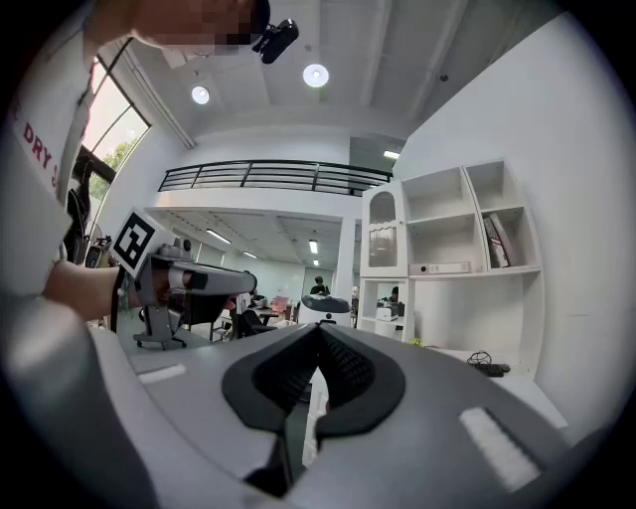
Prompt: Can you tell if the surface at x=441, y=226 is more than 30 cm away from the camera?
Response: Yes

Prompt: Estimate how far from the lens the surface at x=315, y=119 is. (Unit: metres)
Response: About 2.965 m from the camera.

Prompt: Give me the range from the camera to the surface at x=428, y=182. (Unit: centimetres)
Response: Roughly 80.9 cm.

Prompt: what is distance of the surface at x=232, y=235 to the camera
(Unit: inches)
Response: The surface at x=232, y=235 sits about 178.2 in away.

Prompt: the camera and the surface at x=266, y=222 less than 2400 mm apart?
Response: No

